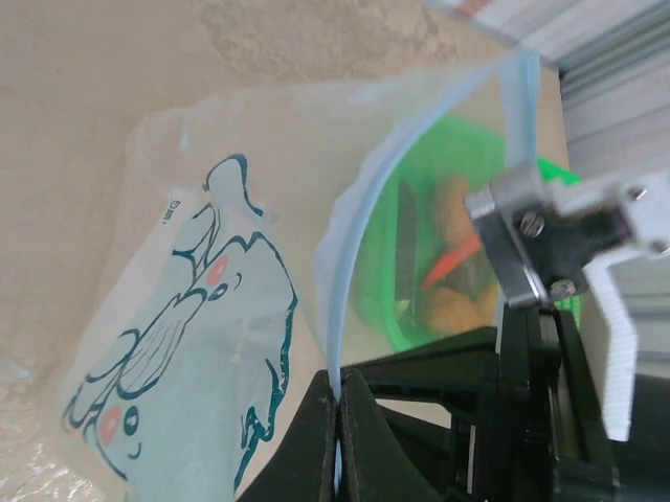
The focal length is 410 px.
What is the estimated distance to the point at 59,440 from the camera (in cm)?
30.0

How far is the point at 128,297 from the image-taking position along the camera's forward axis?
0.339 metres

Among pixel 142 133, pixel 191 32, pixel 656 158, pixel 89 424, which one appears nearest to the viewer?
pixel 89 424

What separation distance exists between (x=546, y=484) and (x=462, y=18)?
28.03 inches

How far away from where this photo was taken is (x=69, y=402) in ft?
1.007

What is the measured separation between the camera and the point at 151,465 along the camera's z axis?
12.66 inches

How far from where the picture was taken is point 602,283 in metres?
0.107

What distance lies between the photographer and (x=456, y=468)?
0.474 feet

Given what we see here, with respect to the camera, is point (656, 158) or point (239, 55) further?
point (656, 158)

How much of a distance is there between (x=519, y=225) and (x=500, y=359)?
4.9 cm

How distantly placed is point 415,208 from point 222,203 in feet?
0.763

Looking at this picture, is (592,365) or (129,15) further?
(129,15)

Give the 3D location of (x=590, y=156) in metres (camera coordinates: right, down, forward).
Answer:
(0.498, -0.176, 0.774)

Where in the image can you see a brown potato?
(450, 309)

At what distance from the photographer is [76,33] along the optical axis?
0.350 meters

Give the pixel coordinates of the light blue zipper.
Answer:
(333, 314)

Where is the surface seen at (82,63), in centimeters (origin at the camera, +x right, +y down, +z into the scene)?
(-21.4, -16.0, 34.8)

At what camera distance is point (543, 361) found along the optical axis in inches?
5.56

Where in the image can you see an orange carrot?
[455,261]

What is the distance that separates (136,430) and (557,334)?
316 mm
